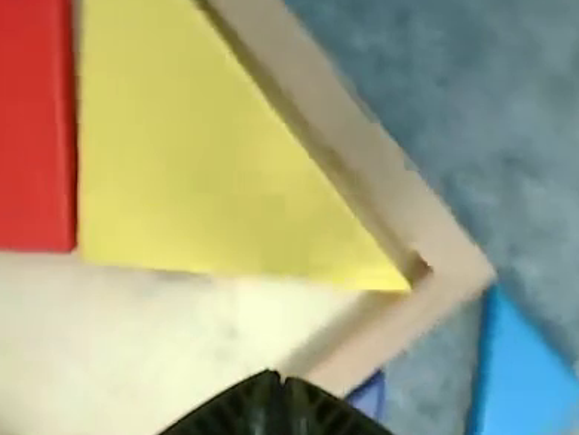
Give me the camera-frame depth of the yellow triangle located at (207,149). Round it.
approximately 5 inches
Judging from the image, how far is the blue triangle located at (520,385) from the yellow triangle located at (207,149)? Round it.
approximately 3 inches
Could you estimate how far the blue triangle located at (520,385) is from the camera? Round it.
approximately 6 inches
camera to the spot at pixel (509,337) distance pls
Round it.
approximately 6 inches
